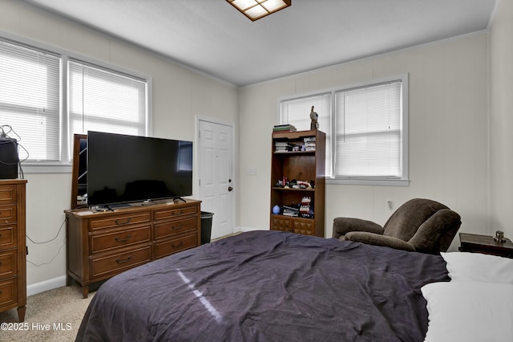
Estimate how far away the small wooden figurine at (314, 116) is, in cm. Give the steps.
Endpoints: (313, 105), (314, 129)
Physical size ≈ 36.6 cm
Apparent size = sqrt((314 - 313)^2 + (129 - 105)^2) = 24 px
Focal length ≈ 270 px
Distance from the camera = focal length * physical size / apparent size = 270 * 36.6 / 24 = 411.8 cm
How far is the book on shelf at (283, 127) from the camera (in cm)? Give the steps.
Endpoints: (272, 129), (296, 128)
Physical size ≈ 37.3 cm
Apparent size = sqrt((296 - 272)^2 + (129 - 128)^2) = 24 px
Distance from the camera = focal length * physical size / apparent size = 270 * 37.3 / 24 = 419.6 cm
